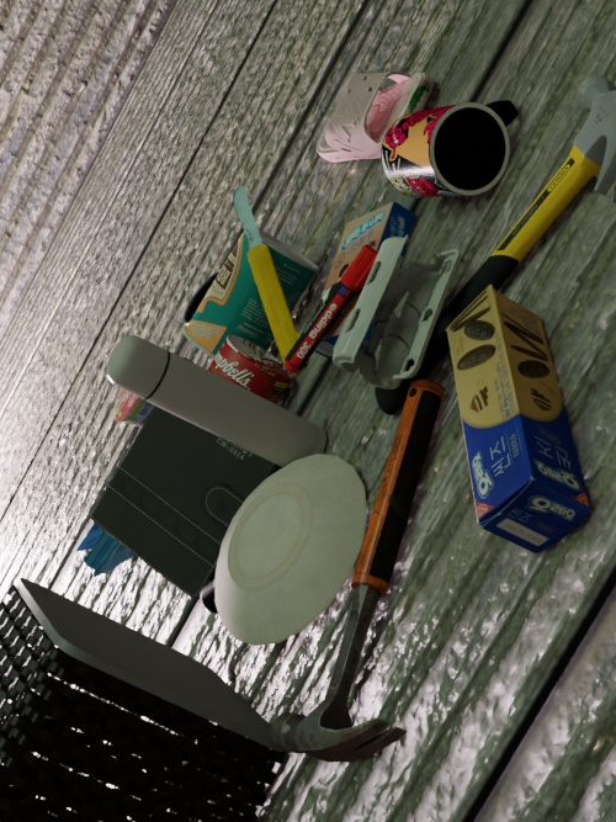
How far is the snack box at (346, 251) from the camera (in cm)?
115.2
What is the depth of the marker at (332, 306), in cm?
110.9
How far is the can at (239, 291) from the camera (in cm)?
131.3
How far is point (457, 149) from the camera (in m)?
1.016
